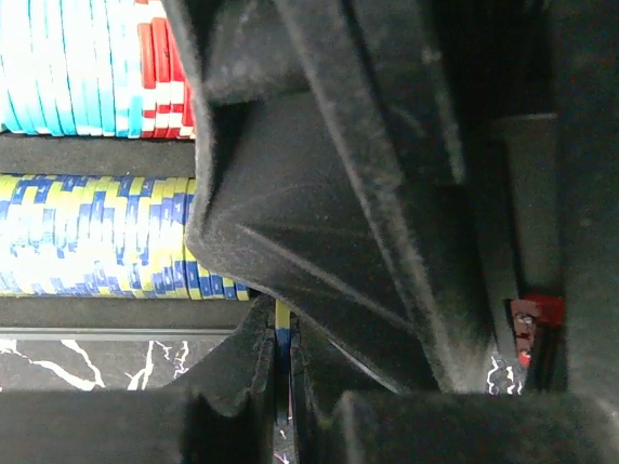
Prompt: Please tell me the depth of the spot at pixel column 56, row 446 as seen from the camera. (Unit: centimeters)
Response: roughly 3.0cm

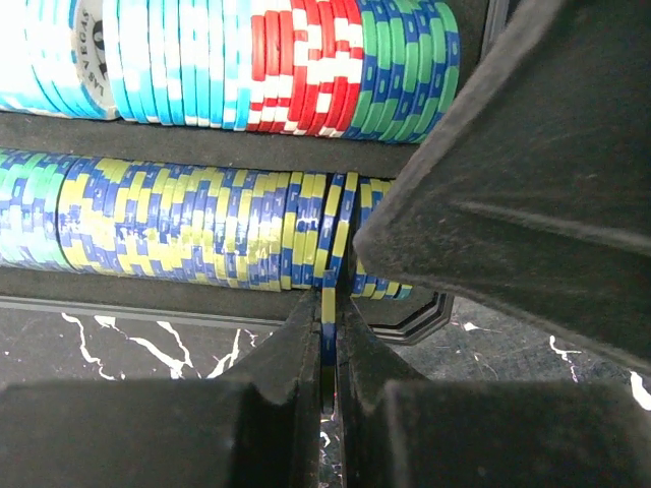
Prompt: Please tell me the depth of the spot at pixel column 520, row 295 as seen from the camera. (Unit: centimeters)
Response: roughly 8.1cm

